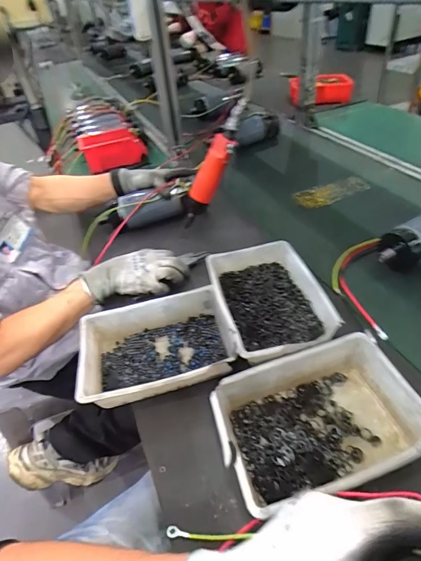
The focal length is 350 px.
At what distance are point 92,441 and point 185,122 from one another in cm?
111.7

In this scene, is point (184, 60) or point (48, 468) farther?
point (184, 60)

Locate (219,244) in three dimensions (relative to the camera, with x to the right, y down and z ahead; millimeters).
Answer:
(18, -74, 716)

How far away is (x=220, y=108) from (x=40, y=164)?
2.357 ft

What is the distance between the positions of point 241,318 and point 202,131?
3.210 feet

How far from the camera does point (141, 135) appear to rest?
3.770 ft

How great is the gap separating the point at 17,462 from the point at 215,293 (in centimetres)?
66.4

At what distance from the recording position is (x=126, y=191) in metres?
0.759

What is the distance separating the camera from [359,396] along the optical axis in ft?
1.382

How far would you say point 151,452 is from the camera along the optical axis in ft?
1.339

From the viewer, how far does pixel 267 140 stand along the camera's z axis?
43.97 inches

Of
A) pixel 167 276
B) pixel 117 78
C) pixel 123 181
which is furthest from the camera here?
pixel 117 78

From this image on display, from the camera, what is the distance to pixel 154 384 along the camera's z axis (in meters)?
0.418

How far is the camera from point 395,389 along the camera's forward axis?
0.390m

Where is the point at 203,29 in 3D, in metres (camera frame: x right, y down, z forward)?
(-0.044, -1.566, 2.162)

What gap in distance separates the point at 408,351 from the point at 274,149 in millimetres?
739

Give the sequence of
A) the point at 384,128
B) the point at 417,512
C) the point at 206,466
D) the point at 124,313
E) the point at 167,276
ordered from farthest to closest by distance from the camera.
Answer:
1. the point at 384,128
2. the point at 167,276
3. the point at 124,313
4. the point at 206,466
5. the point at 417,512

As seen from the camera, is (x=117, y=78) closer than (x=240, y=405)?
No

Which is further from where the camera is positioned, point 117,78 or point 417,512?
point 117,78

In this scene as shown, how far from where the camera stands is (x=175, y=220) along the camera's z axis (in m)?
0.751

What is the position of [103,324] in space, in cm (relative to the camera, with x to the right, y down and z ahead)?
(-16.0, 6.5, 51.7)

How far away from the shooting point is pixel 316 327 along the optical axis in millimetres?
487

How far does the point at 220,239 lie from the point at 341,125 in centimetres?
92.1
